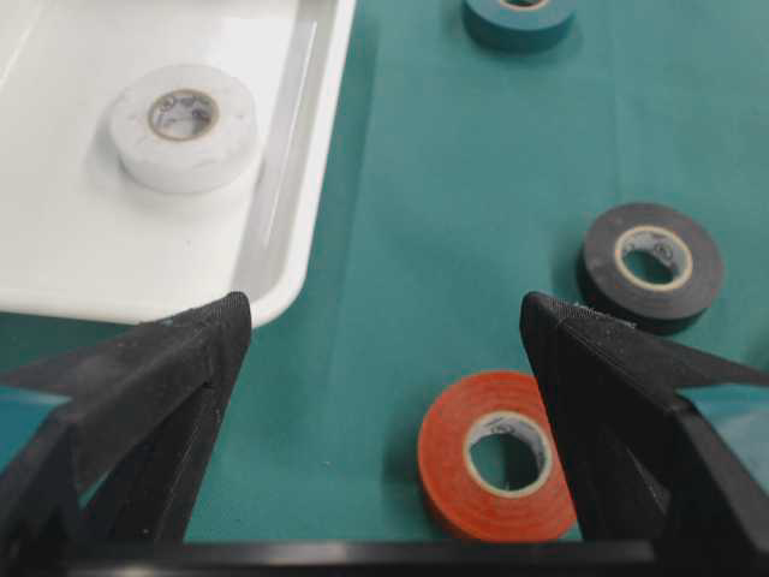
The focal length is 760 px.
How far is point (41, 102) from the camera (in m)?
0.432
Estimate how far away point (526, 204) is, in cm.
40.4
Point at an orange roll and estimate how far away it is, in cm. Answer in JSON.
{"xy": [500, 454], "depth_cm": 33.1}
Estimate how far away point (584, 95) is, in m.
0.446
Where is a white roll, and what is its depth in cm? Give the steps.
Location: (184, 126)
Edge pixels: (112, 135), (256, 123)
Apparent size = sqrt((256 - 112)^2 + (135 - 123)^2) = 144 px
Actual size ≈ 7.4 cm
Depth = focal length * actual size / apparent size = 760 * 7.4 / 144 = 39.1 cm
